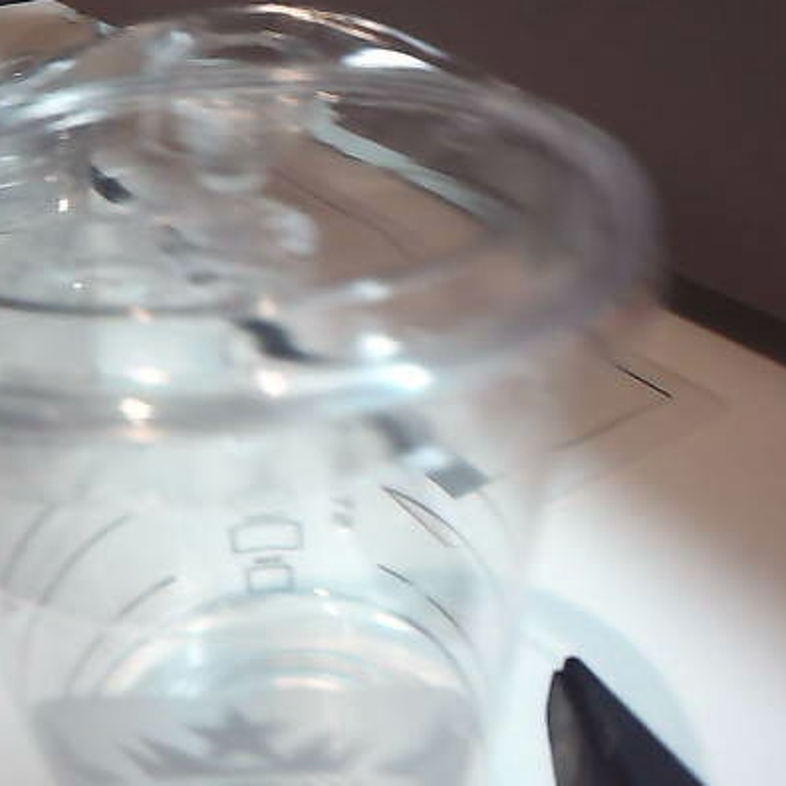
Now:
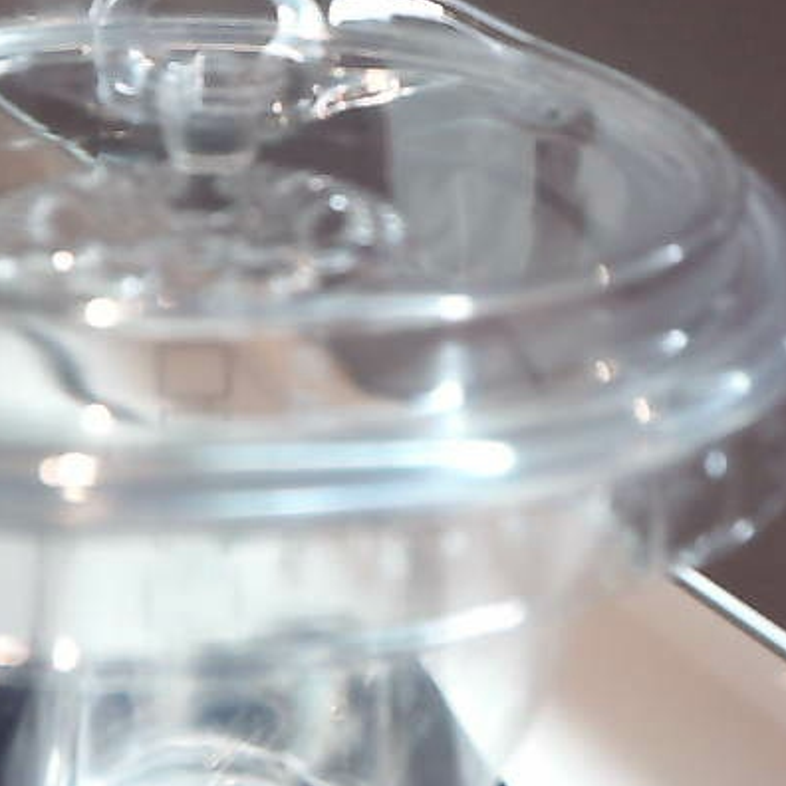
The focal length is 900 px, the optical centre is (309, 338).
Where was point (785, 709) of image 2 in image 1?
out of view
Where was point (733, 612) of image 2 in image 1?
out of view
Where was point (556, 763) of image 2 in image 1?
out of view
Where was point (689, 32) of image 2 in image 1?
out of view
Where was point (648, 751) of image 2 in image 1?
out of view
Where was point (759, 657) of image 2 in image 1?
out of view
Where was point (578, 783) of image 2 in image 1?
out of view
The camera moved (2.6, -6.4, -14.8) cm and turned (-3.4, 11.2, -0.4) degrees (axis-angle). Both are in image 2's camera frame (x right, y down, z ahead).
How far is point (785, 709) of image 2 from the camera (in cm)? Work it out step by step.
In image 1: out of view, so can't triangulate
Estimated depth ~ 37.0 cm
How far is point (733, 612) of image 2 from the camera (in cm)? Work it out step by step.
In image 1: out of view, so can't triangulate
Estimated depth ~ 41.0 cm
